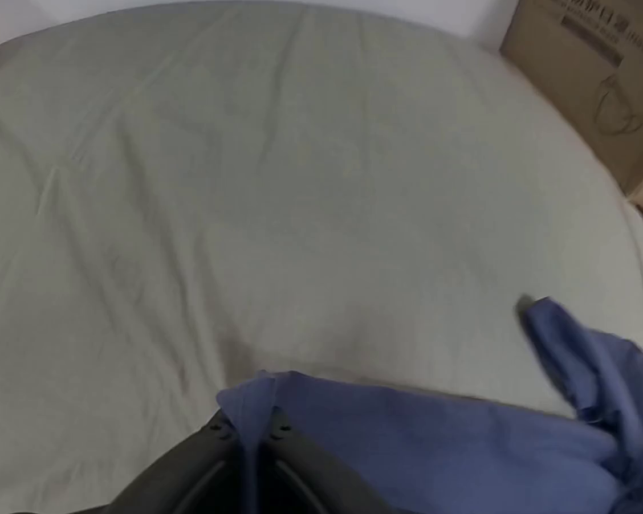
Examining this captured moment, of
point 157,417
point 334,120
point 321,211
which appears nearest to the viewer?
point 157,417

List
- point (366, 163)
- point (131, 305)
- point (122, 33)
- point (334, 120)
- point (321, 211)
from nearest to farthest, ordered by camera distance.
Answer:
point (131, 305)
point (321, 211)
point (366, 163)
point (334, 120)
point (122, 33)

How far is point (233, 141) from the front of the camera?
280 millimetres

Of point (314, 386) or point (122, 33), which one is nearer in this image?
point (314, 386)

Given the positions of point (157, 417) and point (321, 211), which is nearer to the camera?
point (157, 417)

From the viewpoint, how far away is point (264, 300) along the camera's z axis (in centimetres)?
20.1

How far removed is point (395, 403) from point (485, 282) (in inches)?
5.19

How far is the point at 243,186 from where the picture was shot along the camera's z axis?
25.0 centimetres

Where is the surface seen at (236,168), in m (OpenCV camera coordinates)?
(-0.070, -0.075, 0.260)

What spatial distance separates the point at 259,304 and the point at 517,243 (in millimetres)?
255

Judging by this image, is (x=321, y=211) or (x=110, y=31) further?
(x=110, y=31)

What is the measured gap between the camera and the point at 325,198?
26.1cm

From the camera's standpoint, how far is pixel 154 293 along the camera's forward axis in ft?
0.607

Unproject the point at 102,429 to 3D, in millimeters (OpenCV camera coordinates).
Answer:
(-116, 97, 133)

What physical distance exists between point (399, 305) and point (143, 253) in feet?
0.593

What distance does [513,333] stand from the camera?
0.755ft

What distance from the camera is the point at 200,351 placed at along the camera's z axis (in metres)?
0.173

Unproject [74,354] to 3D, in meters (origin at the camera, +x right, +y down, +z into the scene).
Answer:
(-0.146, 0.060, 0.150)

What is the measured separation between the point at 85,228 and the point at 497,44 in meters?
1.145

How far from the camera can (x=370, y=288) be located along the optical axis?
223mm

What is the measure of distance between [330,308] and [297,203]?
0.090m

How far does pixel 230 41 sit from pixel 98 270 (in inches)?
16.76

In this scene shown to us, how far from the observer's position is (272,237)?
228 millimetres
